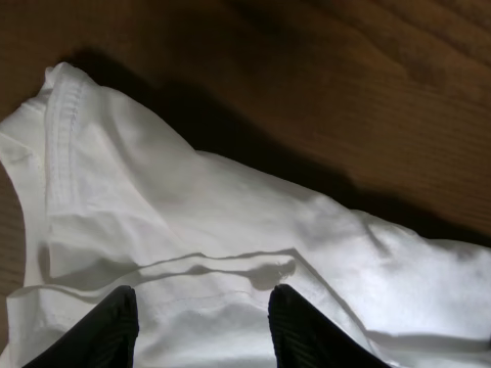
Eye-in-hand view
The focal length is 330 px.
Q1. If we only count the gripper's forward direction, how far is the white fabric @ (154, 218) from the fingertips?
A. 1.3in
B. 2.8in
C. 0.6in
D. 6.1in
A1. B

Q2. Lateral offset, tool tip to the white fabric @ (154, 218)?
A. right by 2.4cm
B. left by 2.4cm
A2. B

